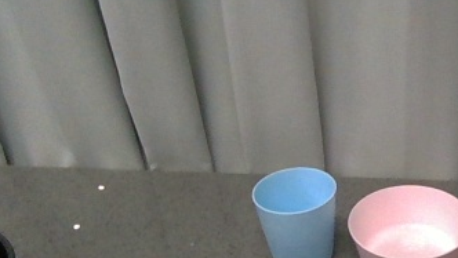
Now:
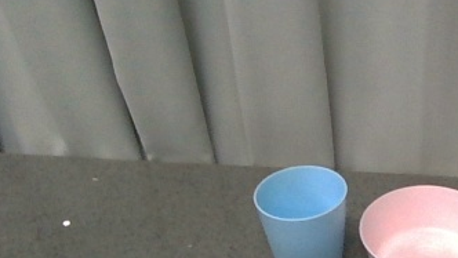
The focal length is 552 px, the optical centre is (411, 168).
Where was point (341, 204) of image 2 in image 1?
[331, 200]
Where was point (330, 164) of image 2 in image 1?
[321, 167]
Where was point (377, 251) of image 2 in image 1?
[365, 243]
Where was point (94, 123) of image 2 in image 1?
[100, 135]
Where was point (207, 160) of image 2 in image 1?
[206, 169]
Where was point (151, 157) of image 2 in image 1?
[153, 167]
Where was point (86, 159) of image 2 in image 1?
[92, 169]
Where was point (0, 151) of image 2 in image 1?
[10, 163]
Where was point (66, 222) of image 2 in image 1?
[76, 226]
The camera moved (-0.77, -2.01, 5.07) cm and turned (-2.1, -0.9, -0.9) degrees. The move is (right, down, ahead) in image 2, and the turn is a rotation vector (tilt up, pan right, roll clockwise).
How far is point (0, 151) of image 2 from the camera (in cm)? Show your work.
Match in image 1: (10, 163)
Lens distortion: too large to triangulate
Depth: about 68.0 cm
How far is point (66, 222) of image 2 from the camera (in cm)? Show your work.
Match in image 1: (76, 226)
Lens distortion: small
Corrected for the turn = (76, 226) rotated by (2.1, 0.9, 0.9) degrees = (88, 200)
Disparity in x = 88 - 66 = 22 px
Pixels from centre = 88 - 411 = -323 px
Depth = (focal length * move right - pixels from centre * move ahead) / disparity = (552 * (-0.77) - (-323) * 5.07) / 22 = (-425.04 - (-1637.61)) / 22 = 1212.57 / 22 = 55.1 cm
